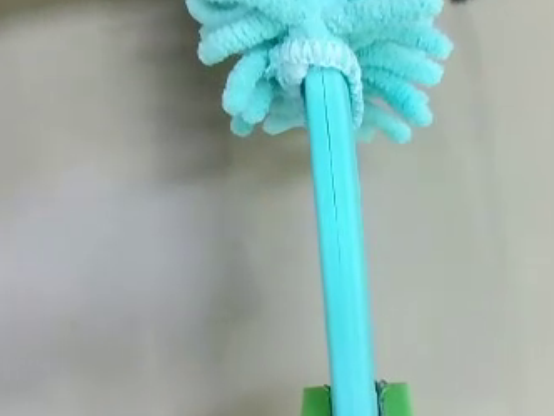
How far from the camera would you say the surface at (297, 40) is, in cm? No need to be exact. 13 cm
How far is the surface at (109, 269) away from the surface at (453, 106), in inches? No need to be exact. 6 in
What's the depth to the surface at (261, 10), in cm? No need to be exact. 13 cm
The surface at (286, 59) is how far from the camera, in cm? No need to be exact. 13 cm
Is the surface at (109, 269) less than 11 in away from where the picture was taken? Yes
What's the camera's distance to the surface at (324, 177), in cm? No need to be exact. 13 cm
